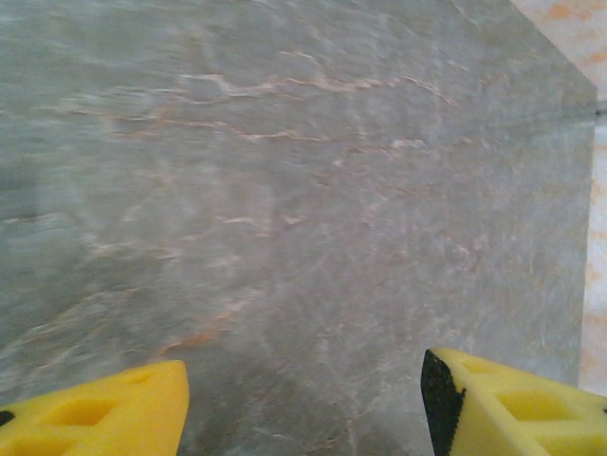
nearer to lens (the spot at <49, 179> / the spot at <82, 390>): spot at <82, 390>
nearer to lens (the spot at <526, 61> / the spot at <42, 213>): spot at <42, 213>
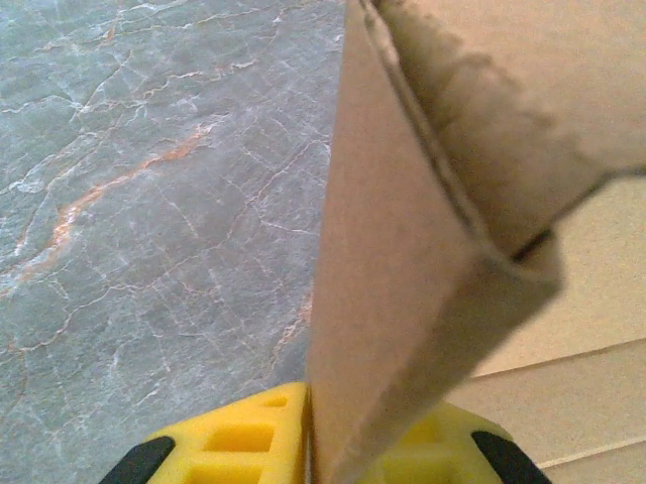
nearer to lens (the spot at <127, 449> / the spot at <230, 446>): spot at <230, 446>
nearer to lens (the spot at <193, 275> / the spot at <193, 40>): spot at <193, 275>
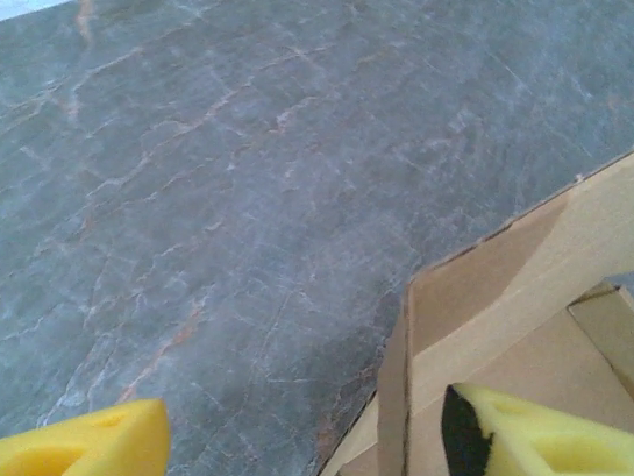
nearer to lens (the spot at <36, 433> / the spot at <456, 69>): spot at <36, 433>
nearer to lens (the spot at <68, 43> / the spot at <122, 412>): spot at <122, 412>
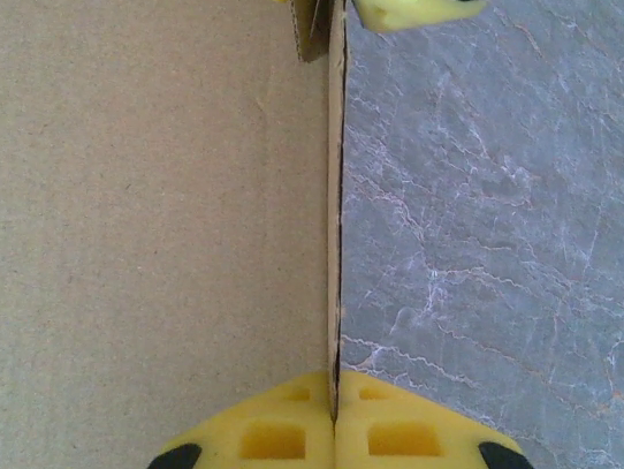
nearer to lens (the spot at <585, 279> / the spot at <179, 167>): spot at <179, 167>
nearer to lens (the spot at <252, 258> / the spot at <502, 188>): spot at <252, 258>
